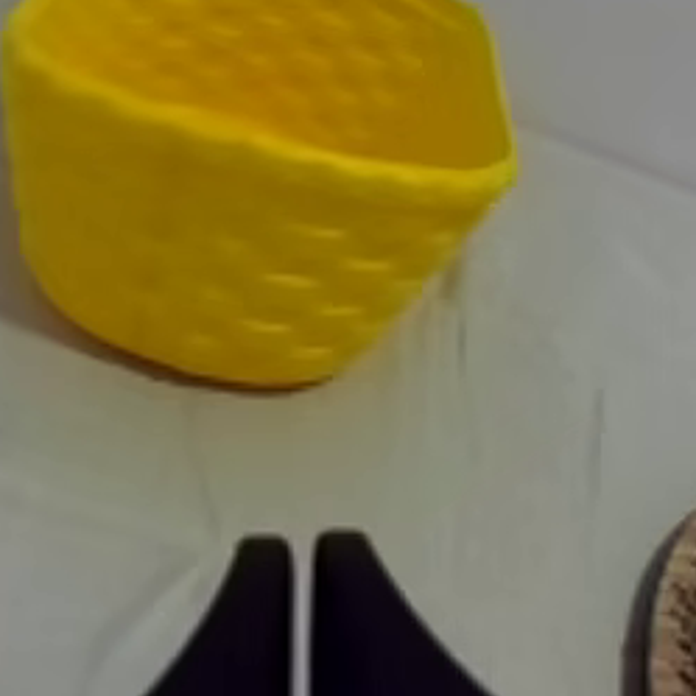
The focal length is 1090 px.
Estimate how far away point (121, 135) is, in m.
0.345
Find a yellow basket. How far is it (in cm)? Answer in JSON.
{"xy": [264, 160], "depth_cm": 34.2}
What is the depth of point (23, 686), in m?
0.309
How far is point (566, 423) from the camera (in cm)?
48.1
